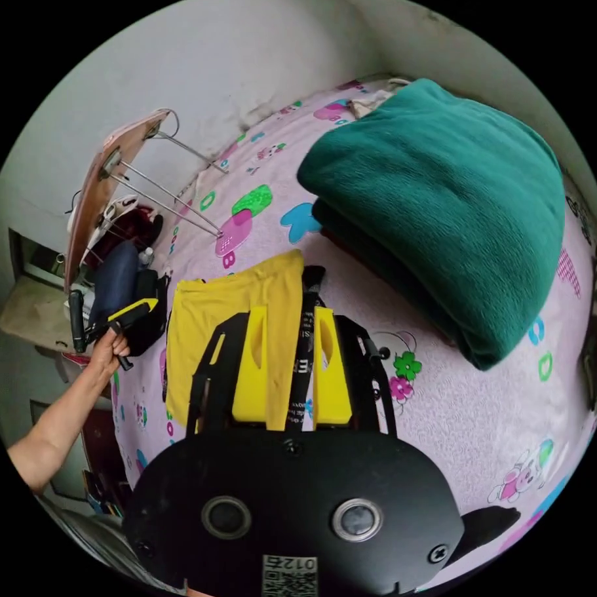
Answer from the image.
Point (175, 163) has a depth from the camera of 621 mm.
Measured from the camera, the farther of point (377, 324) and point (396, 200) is point (377, 324).
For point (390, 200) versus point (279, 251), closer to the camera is point (390, 200).
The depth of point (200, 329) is 313 mm.
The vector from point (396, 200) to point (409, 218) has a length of 17 mm.
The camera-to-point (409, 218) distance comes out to 110 mm.
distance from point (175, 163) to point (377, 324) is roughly 1049 mm
